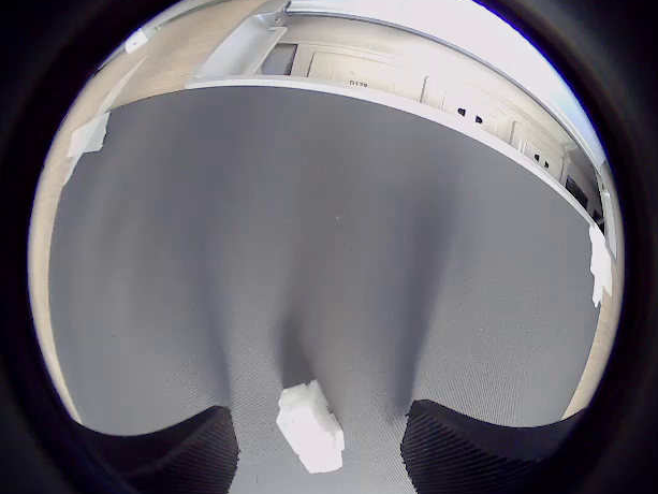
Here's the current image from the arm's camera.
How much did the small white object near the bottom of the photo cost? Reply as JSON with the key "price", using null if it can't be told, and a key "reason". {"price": null, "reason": "The photo doesn't show what it cost."}
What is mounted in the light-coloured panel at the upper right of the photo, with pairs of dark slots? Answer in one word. Outlets
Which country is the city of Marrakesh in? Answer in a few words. Morocco
Depth to pixel (498, 135), please. Give it in centimeters. 19.3
How far is pixel (373, 376) from me, looking through this camera in centimeters? 8.7
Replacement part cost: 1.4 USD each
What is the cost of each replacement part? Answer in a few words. 1.4 USD each
Estimate the distance between the camera and the point located at (310, 425). Give it in centimeters. 6.6
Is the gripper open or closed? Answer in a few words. It is open.
